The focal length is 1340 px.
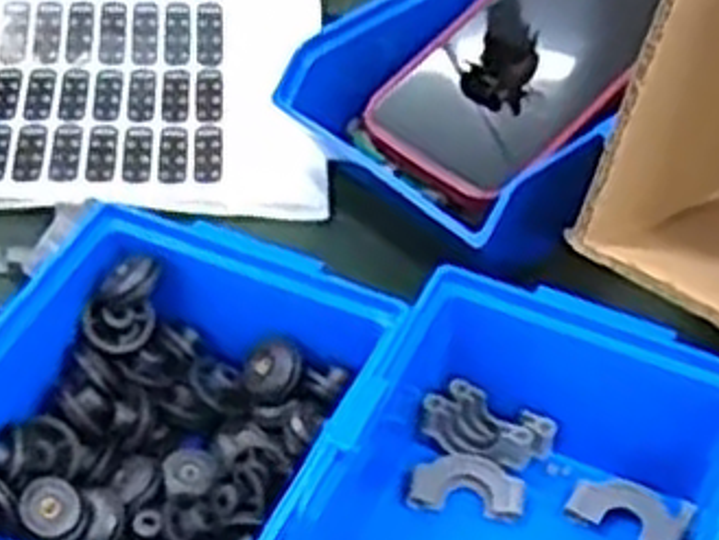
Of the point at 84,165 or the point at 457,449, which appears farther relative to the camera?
the point at 84,165

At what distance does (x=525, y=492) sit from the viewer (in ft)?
1.505

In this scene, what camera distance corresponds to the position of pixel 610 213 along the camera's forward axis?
462 mm

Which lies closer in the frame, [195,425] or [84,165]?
[195,425]

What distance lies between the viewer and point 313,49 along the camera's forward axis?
552 mm

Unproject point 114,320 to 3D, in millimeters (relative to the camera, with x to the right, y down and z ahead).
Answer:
(-84, 17, 459)

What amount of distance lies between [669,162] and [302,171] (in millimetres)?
171

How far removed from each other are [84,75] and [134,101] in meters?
0.032

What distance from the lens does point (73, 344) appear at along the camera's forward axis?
45.7 centimetres

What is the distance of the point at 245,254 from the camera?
0.456 m

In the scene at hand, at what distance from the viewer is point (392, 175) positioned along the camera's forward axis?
0.555m

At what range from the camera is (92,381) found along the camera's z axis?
454 millimetres

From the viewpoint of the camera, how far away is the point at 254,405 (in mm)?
458

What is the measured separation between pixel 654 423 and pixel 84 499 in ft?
0.647

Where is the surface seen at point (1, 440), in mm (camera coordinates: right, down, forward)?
(-114, 54, 420)

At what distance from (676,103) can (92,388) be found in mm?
218

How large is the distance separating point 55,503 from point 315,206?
19.6 centimetres

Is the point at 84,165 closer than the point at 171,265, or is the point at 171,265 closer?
the point at 171,265

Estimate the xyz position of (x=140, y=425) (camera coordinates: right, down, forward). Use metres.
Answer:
(-0.073, 0.052, 0.445)

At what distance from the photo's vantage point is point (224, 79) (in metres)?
0.624

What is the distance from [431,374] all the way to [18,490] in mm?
148
